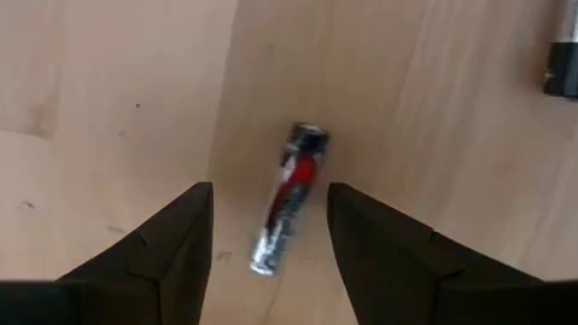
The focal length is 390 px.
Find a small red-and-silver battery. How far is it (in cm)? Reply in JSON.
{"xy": [290, 183], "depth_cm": 11.1}
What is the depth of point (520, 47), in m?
0.101
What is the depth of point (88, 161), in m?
0.119
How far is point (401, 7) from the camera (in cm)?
10.1
